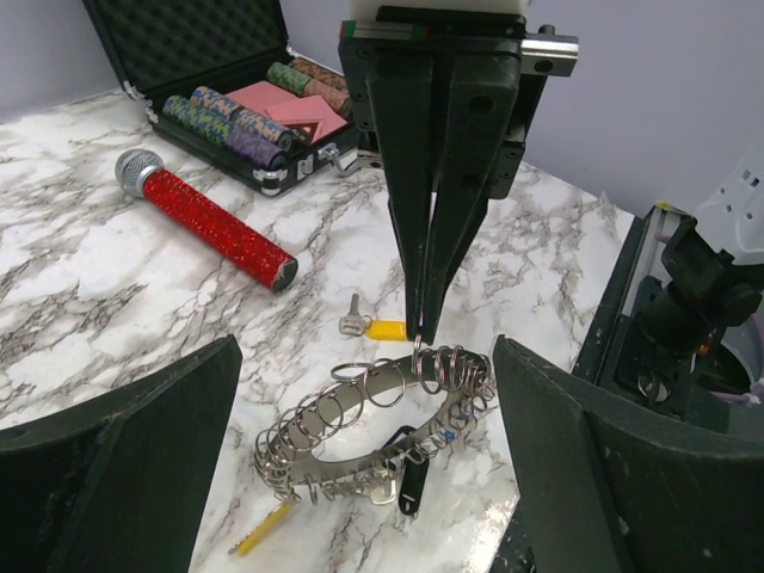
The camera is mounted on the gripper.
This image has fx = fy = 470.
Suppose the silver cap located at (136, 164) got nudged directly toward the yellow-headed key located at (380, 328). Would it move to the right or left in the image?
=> right
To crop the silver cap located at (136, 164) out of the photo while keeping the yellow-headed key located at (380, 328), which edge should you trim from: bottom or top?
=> top
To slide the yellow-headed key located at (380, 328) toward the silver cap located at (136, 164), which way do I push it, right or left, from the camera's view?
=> left
